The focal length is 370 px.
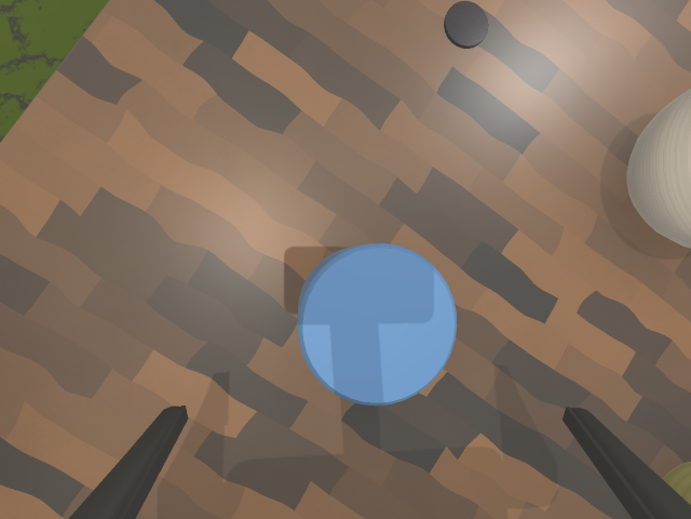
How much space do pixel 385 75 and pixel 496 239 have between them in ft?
0.273

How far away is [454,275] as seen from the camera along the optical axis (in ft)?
0.510

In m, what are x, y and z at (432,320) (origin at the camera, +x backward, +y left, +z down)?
(-0.116, -0.028, 0.019)

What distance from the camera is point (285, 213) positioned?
0.146 metres

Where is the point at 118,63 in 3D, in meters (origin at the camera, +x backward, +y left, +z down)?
(-0.138, 0.086, -0.074)

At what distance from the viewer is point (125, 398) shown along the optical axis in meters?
0.139

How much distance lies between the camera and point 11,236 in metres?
0.134

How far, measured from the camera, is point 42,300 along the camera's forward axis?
0.135m

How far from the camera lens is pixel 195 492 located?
14.3 cm

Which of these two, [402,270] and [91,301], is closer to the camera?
[402,270]

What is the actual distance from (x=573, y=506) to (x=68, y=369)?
0.219 meters

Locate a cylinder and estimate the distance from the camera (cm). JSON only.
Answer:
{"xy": [376, 323], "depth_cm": 11.4}

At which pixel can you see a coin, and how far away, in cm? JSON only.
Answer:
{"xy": [465, 24], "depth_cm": 15.3}

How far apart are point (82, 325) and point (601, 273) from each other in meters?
0.216

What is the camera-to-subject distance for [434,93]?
15.4 centimetres

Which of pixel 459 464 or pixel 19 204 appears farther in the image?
pixel 459 464

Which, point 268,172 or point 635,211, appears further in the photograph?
point 635,211

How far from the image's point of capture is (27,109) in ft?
0.440

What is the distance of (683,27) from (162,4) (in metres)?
0.228
